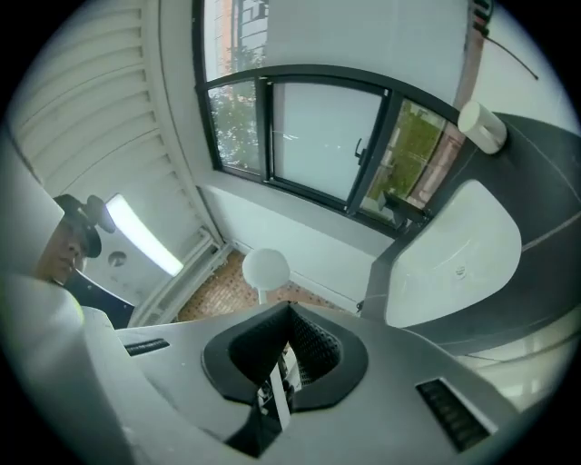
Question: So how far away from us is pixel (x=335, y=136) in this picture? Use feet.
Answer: 3.5 ft

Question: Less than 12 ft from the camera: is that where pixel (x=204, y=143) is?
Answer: yes

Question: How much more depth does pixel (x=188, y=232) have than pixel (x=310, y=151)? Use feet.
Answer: 4.4 ft

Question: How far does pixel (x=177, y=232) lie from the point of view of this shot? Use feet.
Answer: 7.8 ft

